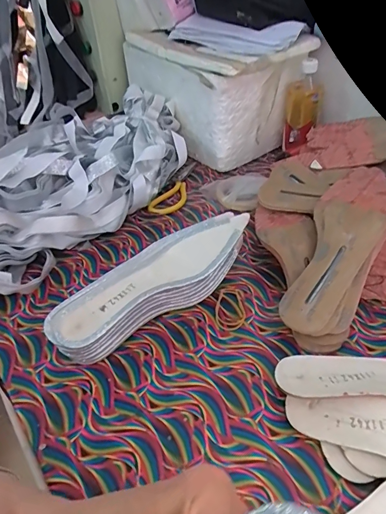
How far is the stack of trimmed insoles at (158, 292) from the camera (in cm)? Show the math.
Edges: (45, 336), (249, 218)
Physical span ≈ 30.2 cm
Span in pixels = √((249 − 45)² + (336 − 218)²) = 236 px
Focal length ≈ 380 px
Depth = focal length × physical span ÷ span in pixels = 380 × 30.2 ÷ 236 = 48.6 cm
